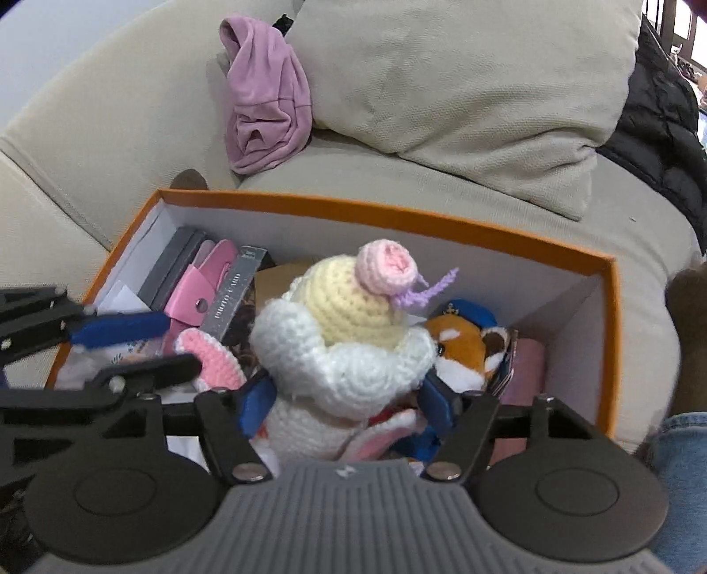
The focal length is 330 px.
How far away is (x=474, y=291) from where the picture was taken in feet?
0.619

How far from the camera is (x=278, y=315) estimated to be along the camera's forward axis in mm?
108

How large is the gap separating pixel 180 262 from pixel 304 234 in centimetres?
9.4

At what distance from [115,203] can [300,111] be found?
23.6cm

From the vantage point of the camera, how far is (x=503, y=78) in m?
0.233

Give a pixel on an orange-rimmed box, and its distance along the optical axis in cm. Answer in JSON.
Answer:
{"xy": [397, 217], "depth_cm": 16.5}

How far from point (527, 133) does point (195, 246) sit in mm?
296

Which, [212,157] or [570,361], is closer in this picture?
[570,361]

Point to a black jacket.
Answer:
[658,123]

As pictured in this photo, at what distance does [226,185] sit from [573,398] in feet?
1.422

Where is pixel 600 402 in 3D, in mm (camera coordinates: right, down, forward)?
(111, 44, 110)

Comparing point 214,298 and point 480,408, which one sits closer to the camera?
point 480,408

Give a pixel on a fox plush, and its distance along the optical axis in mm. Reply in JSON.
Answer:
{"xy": [468, 348], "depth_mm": 179}

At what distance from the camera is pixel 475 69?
0.793 ft

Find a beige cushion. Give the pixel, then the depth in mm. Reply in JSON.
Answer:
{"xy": [464, 79], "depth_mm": 250}

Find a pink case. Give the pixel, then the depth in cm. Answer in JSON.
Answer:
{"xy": [207, 282], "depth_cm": 21.2}

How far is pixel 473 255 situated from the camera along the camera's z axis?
0.544ft

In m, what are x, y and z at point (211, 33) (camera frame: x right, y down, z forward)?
(-0.200, -0.392, 0.334)

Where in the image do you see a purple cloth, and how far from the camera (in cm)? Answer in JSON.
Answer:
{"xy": [264, 97], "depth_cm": 31.3}

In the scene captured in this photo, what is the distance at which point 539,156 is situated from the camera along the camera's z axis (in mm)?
241

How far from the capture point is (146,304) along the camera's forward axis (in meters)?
0.196

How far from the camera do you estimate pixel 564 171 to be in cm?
24.4

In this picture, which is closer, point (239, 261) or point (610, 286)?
point (610, 286)
